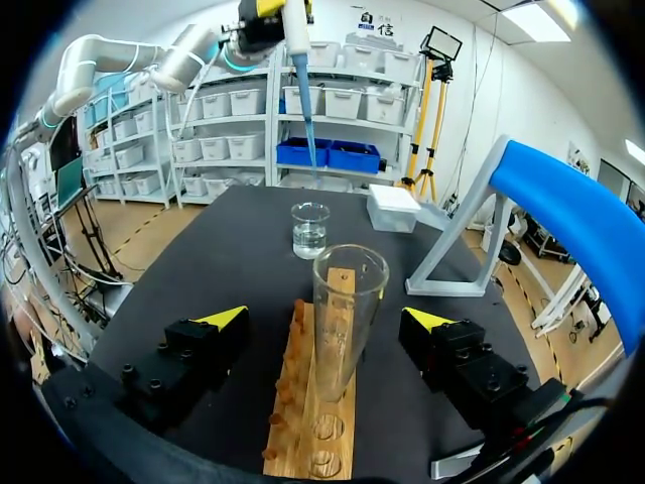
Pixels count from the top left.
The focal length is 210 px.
Work out how far the white tip box at (393, 206) is from the camera's viewpoint. Reply in plain English.
0.4 m from the camera.
What's the distance between the point at (339, 129) and the white tip box at (393, 206)? Reply in plain English.
Approximately 1.9 m.
Estimate how far from the lens the point at (326, 179) is. Reply in plain English.
I'd say 2.1 m.
What is the distance between the point at (302, 156) and the point at (235, 137), measured point to point? Reply in plain English.
They're about 0.7 m apart.
Would you say the point at (235, 137) sits under 2.3 m away from the camera? (yes/no)
yes
